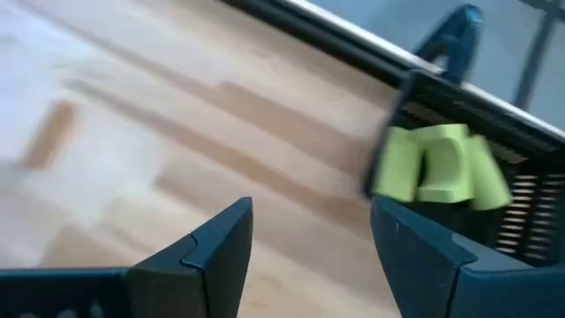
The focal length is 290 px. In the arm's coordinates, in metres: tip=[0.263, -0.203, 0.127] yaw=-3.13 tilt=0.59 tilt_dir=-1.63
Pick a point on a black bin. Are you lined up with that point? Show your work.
Black bin: at (527, 205)
Where the gripper would land: (292, 218)
Error right in the image ≈ 0.207 m
Error up in the image ≈ 0.011 m
Image right, in the arm's axes = (cos(yaw), sin(yaw)) = (cos(-3.13), sin(-3.13)) = (-1.000, -0.012)
Image up, in the arm's axes = (-sin(yaw), cos(yaw)) = (0.012, -1.000)
Move = error right × image right + error up × image up = 0.207 × (-1.000, -0.012) + 0.011 × (0.012, -1.000) = (-0.207, -0.013) m
Goal = tip + move = (0.263, -0.203) + (-0.207, -0.013) = (0.056, -0.216) m
Length of the move = √((-0.207)² + (-0.013)²) = 0.207 m
Lined up (within 0.02 m)? 0.207 ≥ 0.02, so no
